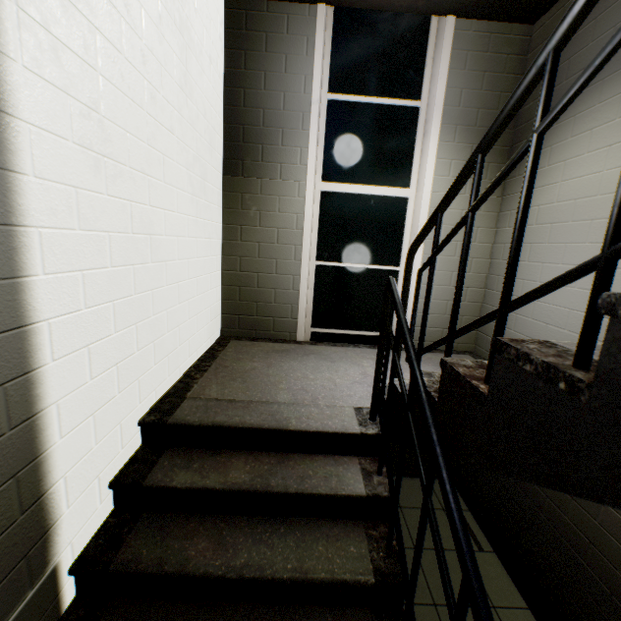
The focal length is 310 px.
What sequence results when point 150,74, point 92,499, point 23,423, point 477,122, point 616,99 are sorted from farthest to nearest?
point 477,122
point 616,99
point 150,74
point 92,499
point 23,423

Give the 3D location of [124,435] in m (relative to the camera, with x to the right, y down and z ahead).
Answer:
(-1.04, 0.70, 1.75)

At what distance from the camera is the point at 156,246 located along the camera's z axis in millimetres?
1986

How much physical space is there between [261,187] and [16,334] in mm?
2727

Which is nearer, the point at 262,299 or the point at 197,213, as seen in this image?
the point at 197,213

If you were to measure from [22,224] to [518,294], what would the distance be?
3.56 metres

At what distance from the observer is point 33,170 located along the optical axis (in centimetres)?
108

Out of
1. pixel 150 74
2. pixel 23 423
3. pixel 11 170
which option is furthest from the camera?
pixel 150 74

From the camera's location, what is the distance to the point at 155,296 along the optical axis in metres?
2.01

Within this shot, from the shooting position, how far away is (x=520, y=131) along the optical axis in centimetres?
316

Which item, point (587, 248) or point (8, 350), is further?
point (587, 248)

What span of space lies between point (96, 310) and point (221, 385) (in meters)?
1.16

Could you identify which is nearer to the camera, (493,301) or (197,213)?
(197,213)

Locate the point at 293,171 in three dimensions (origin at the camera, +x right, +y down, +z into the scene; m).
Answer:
(-0.18, -1.46, 3.32)

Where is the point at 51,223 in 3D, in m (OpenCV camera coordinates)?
(-0.95, -0.32, 1.17)

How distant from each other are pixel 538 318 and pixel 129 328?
3154 mm

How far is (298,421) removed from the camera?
2.00 m

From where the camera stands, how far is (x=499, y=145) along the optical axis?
3289 millimetres

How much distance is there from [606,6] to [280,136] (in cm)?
268

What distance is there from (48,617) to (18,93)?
6.41ft

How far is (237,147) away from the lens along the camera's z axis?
3.27m

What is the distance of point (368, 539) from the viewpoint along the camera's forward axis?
63.0 inches

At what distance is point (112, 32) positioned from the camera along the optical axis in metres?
1.44
